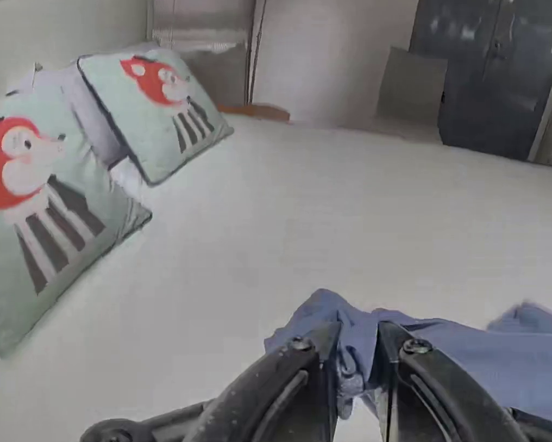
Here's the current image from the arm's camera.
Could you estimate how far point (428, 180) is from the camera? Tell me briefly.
The depth is 0.82 m.
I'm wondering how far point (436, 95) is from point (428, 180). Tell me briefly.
The distance is about 1.04 m.
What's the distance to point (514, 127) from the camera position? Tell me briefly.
Maybe 2.18 m.
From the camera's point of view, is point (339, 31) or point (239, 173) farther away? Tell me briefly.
Point (339, 31).
